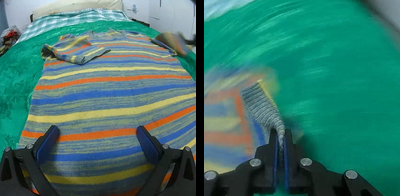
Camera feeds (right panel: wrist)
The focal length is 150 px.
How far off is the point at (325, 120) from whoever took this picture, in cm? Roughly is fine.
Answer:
about 18 centimeters
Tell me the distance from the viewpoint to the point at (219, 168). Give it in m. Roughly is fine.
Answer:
about 0.16 meters
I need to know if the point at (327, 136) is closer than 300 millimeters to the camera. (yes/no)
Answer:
yes
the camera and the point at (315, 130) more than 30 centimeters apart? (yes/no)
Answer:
no
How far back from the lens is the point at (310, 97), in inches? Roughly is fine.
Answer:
about 8 inches
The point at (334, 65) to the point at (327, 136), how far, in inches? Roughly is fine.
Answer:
about 5 inches
